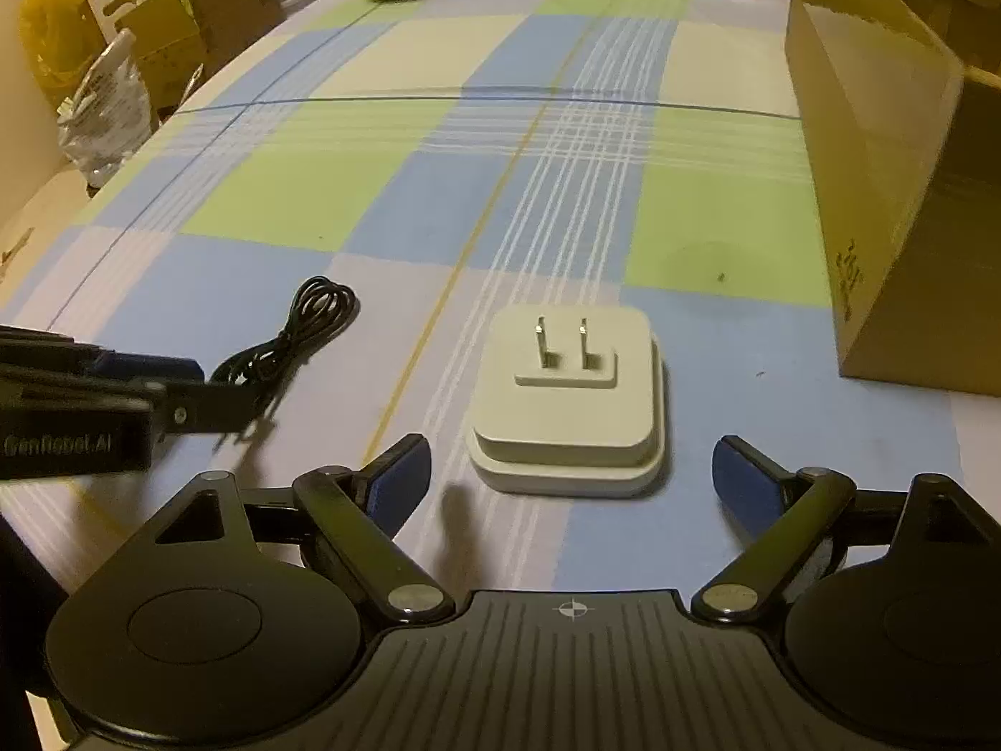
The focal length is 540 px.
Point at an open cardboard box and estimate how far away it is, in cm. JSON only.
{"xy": [932, 219], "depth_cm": 12.9}
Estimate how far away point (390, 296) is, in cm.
23.3
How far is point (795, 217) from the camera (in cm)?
25.6
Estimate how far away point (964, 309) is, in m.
0.15
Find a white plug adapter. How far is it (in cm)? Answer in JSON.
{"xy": [569, 406], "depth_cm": 16.0}
